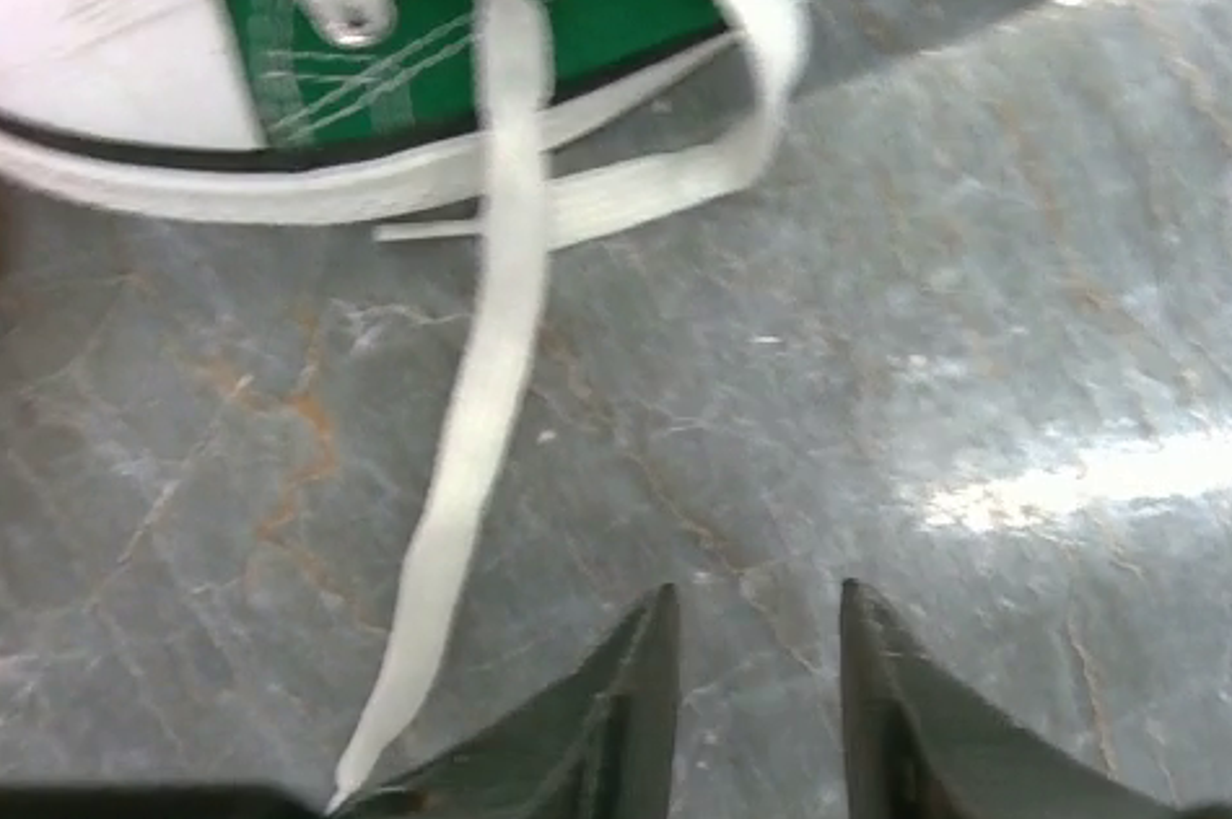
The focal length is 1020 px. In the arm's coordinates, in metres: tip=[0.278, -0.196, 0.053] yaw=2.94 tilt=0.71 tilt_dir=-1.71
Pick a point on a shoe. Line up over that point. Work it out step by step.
Shoe: pixel (169, 37)
Where the gripper would land: (775, 541)
Error right in the picture ≈ -0.081 m
Error up in the picture ≈ 0.081 m
Picture right, in the arm's axes = (cos(yaw), sin(yaw)) = (cos(2.94), sin(2.94)) = (-0.980, 0.200)
Picture up, in the arm's axes = (-sin(yaw), cos(yaw)) = (-0.200, -0.980)
Move = error right × picture right + error up × picture up = -0.081 × (-0.980, 0.200) + 0.081 × (-0.200, -0.980) = (0.063, -0.096) m
Goal = tip + move = (0.278, -0.196) + (0.063, -0.096) = (0.341, -0.292) m
Length of the move = √(0.063² + (-0.096)²) = 0.115 m
Lined up already (within 0.02 m)? 0.115 ≥ 0.02, so no
